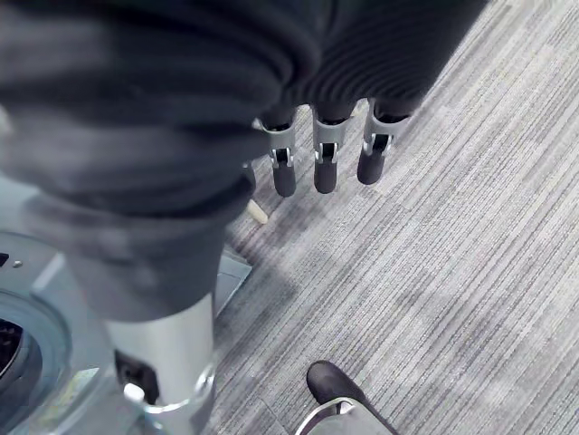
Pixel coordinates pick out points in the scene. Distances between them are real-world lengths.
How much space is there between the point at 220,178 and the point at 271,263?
21.06 inches

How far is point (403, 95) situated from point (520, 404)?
0.595 metres

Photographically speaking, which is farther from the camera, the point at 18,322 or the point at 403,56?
the point at 18,322

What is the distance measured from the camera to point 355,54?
2.68 inches

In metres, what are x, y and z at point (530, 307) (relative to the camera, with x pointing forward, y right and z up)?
(0.482, 0.431, -0.129)

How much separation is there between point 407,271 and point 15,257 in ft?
1.828

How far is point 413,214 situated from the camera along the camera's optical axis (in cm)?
55.7

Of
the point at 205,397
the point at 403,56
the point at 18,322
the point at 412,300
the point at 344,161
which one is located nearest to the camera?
the point at 403,56

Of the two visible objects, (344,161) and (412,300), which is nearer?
(412,300)

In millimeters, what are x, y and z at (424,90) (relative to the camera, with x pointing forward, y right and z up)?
(90, 47, 44)

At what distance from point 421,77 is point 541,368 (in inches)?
23.69

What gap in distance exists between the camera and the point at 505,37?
602 mm

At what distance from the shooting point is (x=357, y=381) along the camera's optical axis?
50.3cm

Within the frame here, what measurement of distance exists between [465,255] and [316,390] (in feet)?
1.179

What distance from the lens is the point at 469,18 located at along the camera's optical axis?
63mm

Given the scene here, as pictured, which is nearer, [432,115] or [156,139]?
[156,139]

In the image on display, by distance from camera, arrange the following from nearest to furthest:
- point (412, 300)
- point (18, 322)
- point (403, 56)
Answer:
point (403, 56) < point (18, 322) < point (412, 300)

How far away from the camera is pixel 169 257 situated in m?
0.065

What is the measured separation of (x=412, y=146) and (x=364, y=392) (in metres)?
0.483

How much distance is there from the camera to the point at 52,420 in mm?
359

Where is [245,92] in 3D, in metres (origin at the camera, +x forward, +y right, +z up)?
(0.057, -0.006, 0.027)

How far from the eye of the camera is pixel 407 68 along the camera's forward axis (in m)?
0.076

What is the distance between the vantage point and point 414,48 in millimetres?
68
